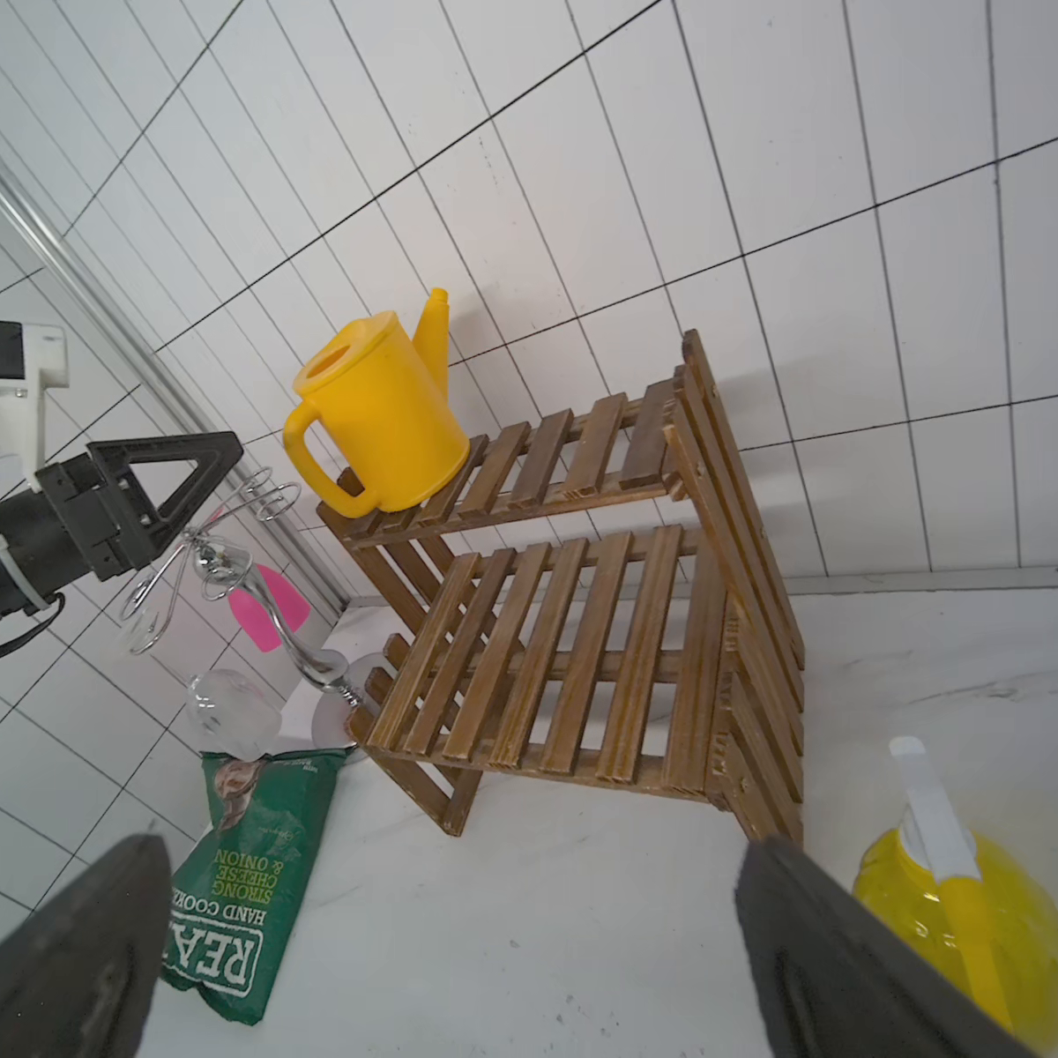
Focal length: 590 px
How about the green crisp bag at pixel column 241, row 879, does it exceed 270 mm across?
no
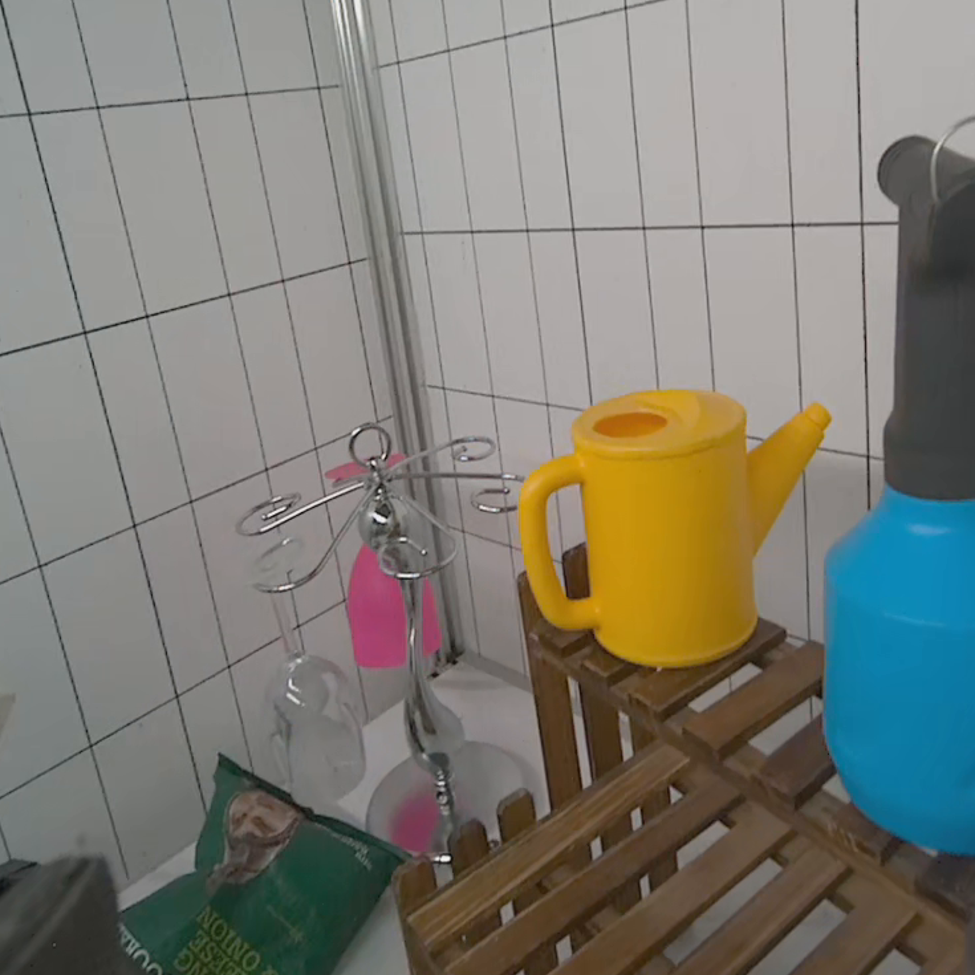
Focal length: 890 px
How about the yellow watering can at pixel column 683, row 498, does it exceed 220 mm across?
no
